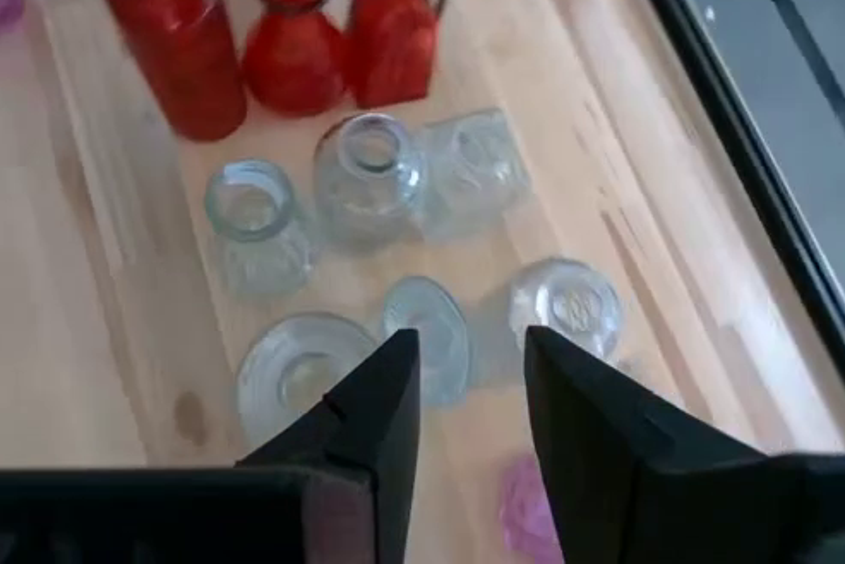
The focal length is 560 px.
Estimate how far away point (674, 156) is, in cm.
47.4
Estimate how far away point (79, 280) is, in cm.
36.1
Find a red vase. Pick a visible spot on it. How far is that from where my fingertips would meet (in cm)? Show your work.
Where the fingertips would meet: pixel (475, 350), depth ≈ 10.9 cm
Red vase: pixel (295, 55), depth ≈ 31.5 cm
Forward = object depth - fingertip depth = 31.5 - 10.9 = 20.6 cm
Right of the fingertips ≈ -8.2 cm
Down from the fingertips ≈ -13.2 cm
Total distance = √(forward² + right² + down²) = √(20.6² + (-8.2)² + (-13.2)²) = 25.8 cm
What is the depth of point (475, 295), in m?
0.362
